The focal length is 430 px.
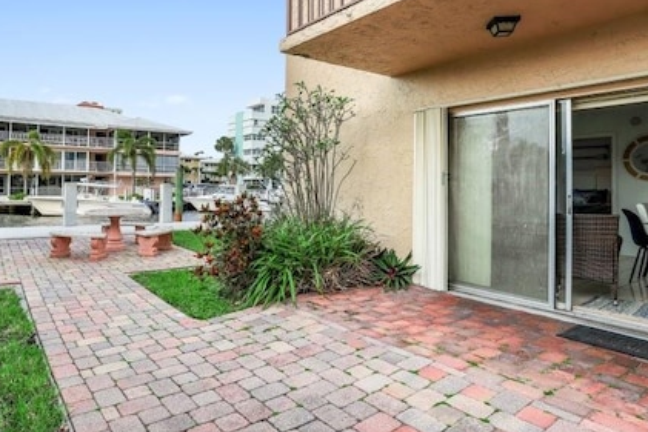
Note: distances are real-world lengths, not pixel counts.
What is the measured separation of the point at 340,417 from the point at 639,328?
3.43 m

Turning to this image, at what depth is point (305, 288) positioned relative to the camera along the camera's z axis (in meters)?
5.42

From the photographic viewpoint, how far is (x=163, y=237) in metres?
8.36

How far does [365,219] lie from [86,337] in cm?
425

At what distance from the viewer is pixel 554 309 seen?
16.6ft

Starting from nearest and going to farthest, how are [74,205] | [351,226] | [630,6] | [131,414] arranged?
[131,414] < [630,6] < [351,226] < [74,205]

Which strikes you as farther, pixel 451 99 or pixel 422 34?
pixel 451 99

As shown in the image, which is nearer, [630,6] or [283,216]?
[630,6]

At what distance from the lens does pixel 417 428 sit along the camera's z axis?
2686 millimetres

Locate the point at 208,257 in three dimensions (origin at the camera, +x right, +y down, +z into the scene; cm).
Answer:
(-156, 54, 560)

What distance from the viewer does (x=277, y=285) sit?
5.16m

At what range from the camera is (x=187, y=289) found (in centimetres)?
550

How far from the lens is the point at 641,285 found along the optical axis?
21.8ft

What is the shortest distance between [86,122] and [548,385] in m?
47.0

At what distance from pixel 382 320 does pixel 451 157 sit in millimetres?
2534

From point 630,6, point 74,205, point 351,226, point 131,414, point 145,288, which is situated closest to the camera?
point 131,414

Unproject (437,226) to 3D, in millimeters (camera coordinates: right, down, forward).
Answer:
(1436, 109, 5892)

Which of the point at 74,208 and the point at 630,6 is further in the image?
the point at 74,208

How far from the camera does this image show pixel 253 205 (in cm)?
559

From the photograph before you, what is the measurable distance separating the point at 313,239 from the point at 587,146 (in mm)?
7064

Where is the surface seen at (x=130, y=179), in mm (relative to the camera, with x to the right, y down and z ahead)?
(-21542, -4099, 44675)

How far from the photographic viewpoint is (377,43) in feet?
15.6

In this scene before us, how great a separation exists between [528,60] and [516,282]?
8.23ft
